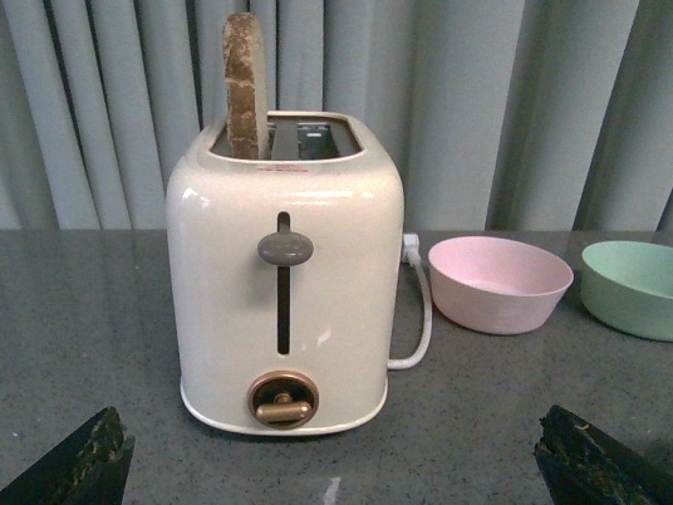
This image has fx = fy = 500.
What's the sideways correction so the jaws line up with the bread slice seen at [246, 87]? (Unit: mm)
Left by 28 mm.
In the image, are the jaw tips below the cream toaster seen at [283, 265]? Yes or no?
Yes.
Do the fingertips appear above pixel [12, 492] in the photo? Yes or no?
Yes.
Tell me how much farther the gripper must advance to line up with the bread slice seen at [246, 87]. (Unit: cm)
About 23.7 cm.
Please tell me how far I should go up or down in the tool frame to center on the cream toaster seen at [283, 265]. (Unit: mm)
Down by 21 mm.
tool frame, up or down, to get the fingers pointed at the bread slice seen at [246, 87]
Up.
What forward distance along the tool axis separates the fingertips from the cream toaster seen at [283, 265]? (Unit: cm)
About 11.6 cm.
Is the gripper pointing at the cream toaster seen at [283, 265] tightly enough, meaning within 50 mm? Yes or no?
Yes.
